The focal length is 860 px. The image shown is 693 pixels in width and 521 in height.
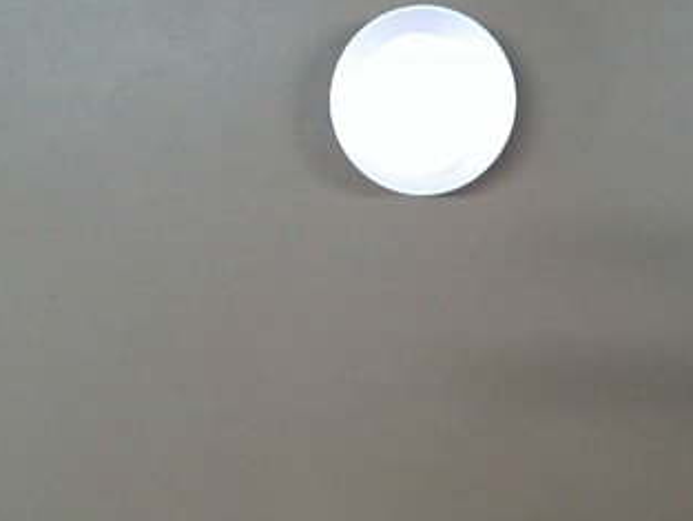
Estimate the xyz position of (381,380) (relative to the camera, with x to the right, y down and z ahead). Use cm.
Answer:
(2.6, 8.8, 62.4)

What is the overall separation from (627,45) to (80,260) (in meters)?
0.413

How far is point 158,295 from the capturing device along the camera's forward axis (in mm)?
629

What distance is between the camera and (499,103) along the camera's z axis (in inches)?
22.31

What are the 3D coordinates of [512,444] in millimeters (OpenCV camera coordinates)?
(122, 135, 623)

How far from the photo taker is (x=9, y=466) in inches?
25.89

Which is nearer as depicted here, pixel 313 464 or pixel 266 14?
pixel 266 14

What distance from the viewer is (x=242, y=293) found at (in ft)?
2.047

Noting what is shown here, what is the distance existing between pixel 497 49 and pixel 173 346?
0.310m

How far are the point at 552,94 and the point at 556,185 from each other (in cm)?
6.2

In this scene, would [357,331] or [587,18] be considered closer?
[587,18]

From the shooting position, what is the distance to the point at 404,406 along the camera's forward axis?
2.052ft

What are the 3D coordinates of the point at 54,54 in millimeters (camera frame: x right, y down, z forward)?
(-202, -143, 610)

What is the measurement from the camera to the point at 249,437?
2.095ft

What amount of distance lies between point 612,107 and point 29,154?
41.0 cm

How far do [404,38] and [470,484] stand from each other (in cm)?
32.3

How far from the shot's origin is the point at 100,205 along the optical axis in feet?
2.044

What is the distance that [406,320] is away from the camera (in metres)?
0.617

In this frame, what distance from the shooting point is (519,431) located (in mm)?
621

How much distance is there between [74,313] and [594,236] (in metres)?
0.380
